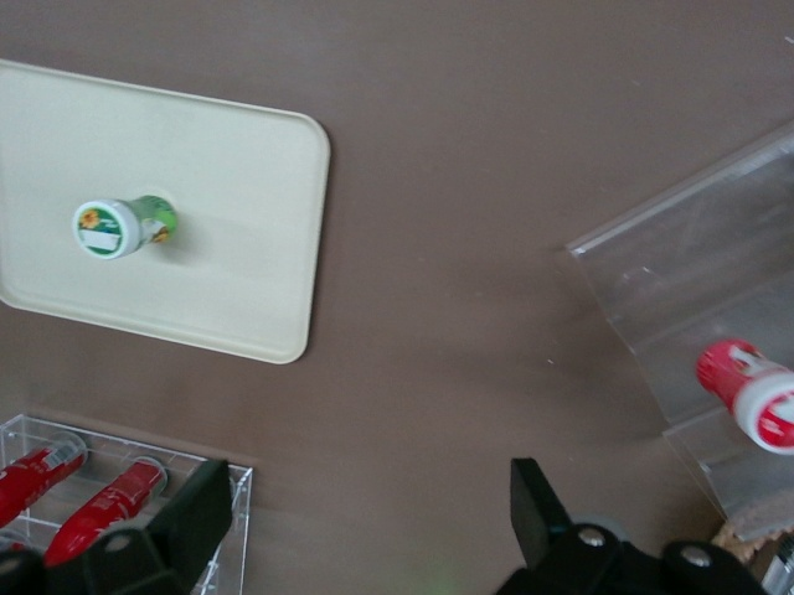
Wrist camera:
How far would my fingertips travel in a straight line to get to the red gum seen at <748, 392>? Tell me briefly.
It measures 30.2 centimetres.

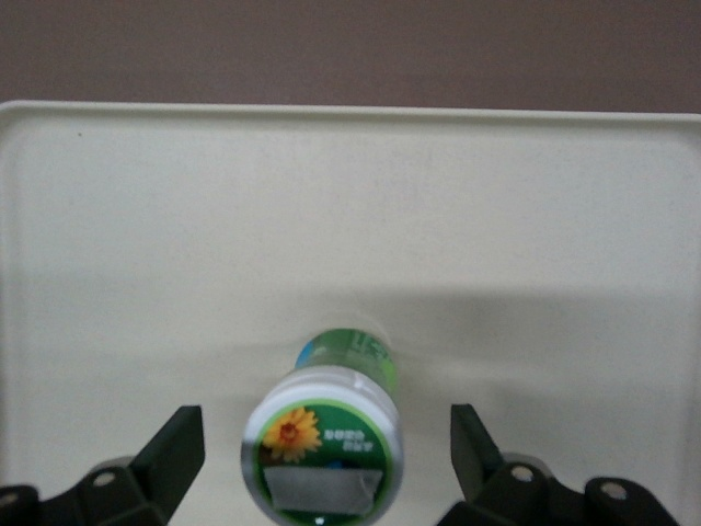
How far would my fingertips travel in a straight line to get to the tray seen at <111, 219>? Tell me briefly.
It measures 15.7 centimetres.

